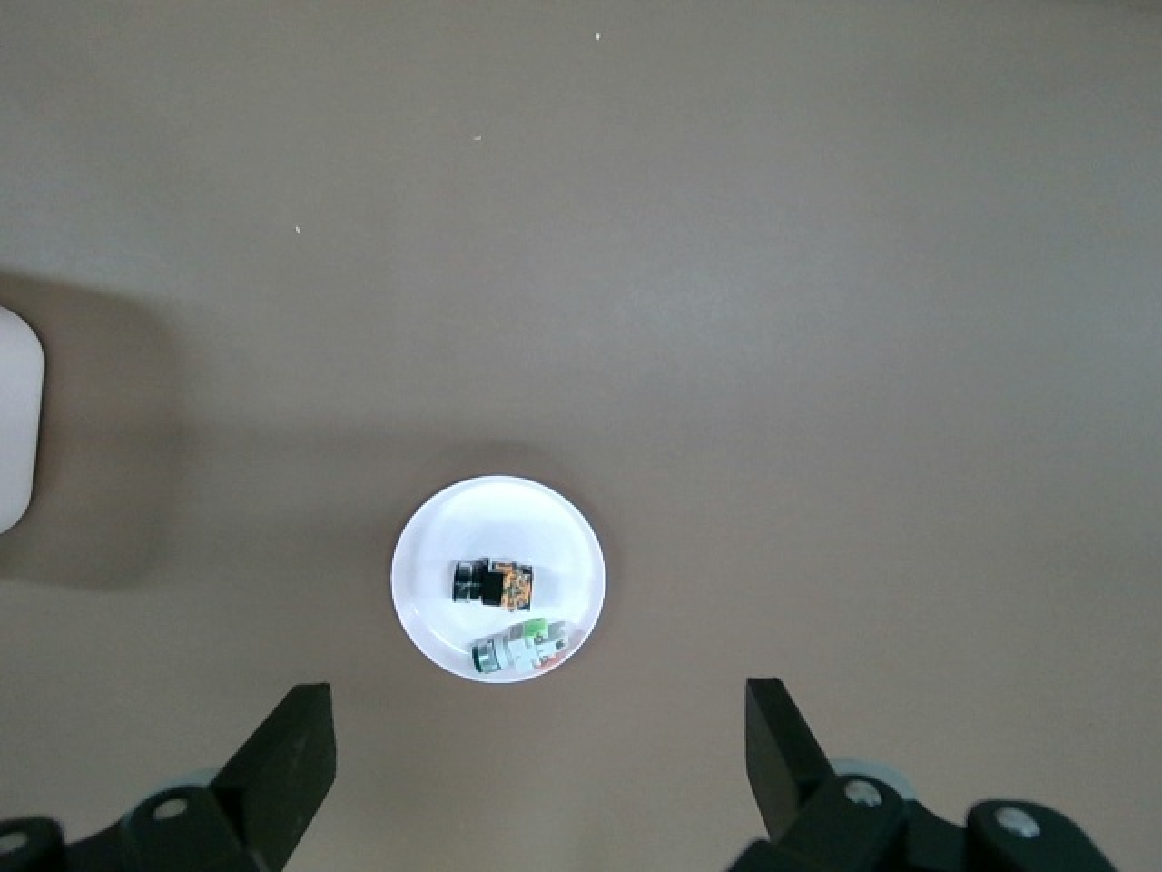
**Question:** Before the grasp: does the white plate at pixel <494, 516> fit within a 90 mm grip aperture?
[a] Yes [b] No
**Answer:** b

